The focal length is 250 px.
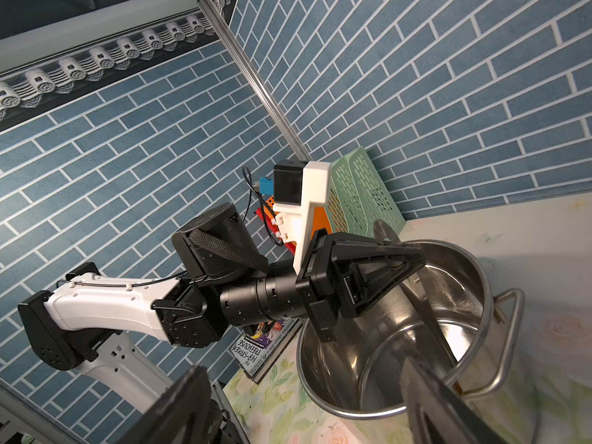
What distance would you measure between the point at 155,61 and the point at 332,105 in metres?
0.549

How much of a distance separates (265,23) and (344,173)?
47.8cm

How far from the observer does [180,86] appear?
796 millimetres

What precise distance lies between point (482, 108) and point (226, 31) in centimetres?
80.0

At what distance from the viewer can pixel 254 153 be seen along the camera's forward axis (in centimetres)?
88.7

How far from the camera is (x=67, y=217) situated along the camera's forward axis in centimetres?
64.5

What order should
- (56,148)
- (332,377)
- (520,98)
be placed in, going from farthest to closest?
(56,148) → (520,98) → (332,377)

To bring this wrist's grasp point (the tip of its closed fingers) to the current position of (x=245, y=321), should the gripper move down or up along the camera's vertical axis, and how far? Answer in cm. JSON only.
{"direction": "down", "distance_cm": 4.7}

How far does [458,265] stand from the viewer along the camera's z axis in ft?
1.074

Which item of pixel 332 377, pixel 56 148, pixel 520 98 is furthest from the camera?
pixel 56 148

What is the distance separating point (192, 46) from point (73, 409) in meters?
1.008

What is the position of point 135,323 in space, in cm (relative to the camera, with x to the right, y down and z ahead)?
(-19.9, 11.8, 30.8)

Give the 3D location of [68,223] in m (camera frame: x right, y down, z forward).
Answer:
(-0.582, 0.005, 0.644)

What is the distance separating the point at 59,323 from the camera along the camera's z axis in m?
0.349

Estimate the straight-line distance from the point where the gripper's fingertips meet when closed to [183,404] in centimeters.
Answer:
4.1

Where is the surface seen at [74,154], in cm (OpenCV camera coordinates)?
(-57.8, -16.2, 66.2)

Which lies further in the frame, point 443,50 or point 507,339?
point 443,50

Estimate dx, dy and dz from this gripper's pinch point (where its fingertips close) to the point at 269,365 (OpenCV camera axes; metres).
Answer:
(-0.072, 0.304, 0.563)

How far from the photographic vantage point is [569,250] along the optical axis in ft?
1.347

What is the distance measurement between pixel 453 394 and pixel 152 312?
0.995 ft

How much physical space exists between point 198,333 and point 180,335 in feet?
0.082

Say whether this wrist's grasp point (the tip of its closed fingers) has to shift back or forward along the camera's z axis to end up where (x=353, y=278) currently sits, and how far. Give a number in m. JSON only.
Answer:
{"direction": "forward", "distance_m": 0.137}

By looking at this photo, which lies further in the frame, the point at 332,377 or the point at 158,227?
the point at 158,227

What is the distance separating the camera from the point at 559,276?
1.272 ft

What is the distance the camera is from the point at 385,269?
9.23 inches

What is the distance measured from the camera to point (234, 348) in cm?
73.5
